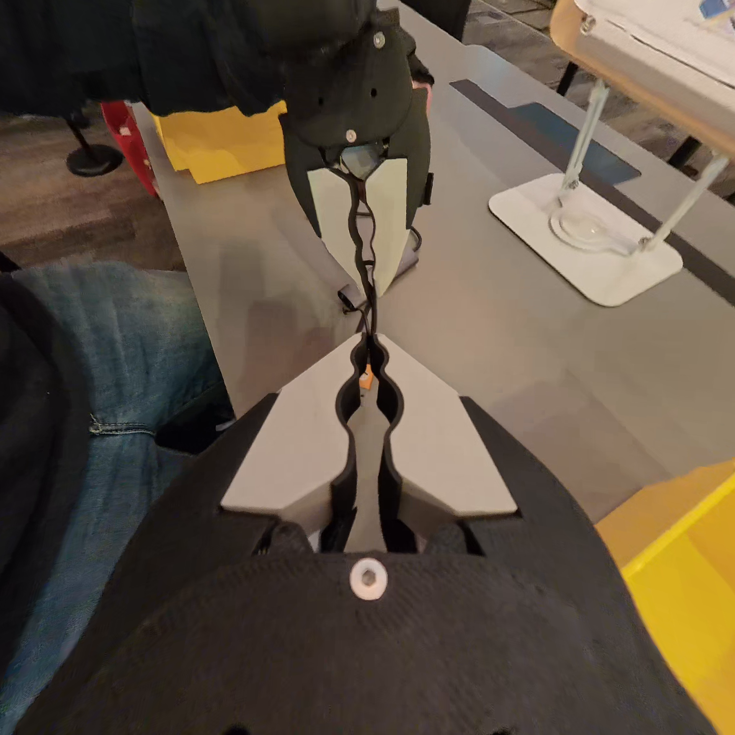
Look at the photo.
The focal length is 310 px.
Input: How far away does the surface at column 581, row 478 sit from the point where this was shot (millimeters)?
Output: 274 mm
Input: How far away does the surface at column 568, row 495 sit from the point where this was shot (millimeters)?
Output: 68 mm
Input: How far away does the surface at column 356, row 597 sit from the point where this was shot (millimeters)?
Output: 48 mm
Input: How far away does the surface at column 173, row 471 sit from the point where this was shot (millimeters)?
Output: 335 mm
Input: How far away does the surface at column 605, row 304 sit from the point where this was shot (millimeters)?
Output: 363 mm
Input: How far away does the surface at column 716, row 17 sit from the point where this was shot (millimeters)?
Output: 249 mm
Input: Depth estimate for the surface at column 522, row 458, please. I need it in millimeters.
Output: 76 mm
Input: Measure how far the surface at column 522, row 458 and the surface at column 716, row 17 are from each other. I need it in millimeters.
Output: 426 mm
